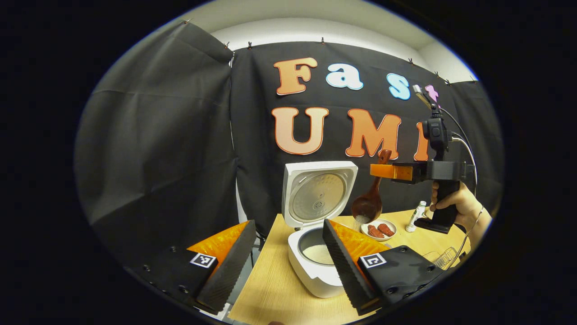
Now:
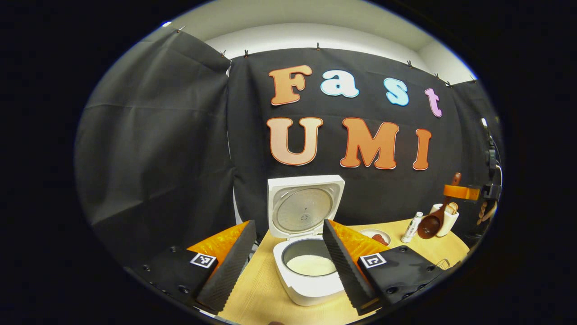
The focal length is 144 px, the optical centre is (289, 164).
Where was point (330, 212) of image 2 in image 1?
[342, 199]
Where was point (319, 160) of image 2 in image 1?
[325, 150]
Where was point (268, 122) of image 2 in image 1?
[274, 111]
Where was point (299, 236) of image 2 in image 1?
[313, 225]
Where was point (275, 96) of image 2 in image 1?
[280, 86]
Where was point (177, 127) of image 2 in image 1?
[181, 115]
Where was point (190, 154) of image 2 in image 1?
[193, 143]
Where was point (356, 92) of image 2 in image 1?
[360, 85]
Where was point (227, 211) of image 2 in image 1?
[230, 204]
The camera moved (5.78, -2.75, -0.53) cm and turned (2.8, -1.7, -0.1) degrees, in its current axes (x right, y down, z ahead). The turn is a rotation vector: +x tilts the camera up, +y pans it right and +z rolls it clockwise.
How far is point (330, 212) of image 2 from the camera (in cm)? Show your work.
Match in image 1: (342, 199)
Lens distortion: too large to triangulate
Depth ≈ 44.5 cm
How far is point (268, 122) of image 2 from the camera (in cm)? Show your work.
Match in image 1: (274, 111)
Lens distortion: too large to triangulate
Depth ≈ 84.4 cm
